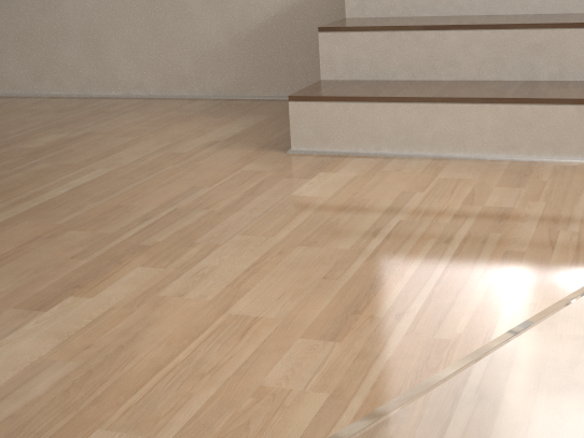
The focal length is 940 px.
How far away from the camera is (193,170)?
7.70 ft

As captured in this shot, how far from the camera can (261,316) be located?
1463mm

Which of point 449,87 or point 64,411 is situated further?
point 449,87

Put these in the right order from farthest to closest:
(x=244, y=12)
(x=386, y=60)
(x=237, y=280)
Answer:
(x=244, y=12) > (x=386, y=60) > (x=237, y=280)

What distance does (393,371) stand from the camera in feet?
4.16

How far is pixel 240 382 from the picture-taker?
49.9 inches

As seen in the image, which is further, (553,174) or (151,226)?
(553,174)

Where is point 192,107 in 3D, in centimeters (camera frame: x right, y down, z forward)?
(-34, -38, 319)

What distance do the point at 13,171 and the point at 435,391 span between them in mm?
1968

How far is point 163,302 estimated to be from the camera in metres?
1.54

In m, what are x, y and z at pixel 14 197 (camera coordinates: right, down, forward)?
(-0.63, -0.05, 2.21)

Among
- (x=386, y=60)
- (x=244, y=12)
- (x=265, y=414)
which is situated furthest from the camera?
(x=244, y=12)

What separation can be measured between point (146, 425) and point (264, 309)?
0.35m

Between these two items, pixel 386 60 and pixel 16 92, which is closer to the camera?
pixel 386 60

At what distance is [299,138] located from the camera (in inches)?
96.2

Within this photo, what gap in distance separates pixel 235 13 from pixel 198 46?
19cm

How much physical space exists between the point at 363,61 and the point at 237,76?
809 millimetres

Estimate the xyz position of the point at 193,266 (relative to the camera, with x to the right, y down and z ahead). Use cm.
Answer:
(-17, 8, 169)

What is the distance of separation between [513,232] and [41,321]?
833mm

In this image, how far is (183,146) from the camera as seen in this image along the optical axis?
261 cm

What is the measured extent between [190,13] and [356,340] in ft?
7.08

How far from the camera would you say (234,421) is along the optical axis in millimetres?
1176

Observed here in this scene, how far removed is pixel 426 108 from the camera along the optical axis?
2.30 meters
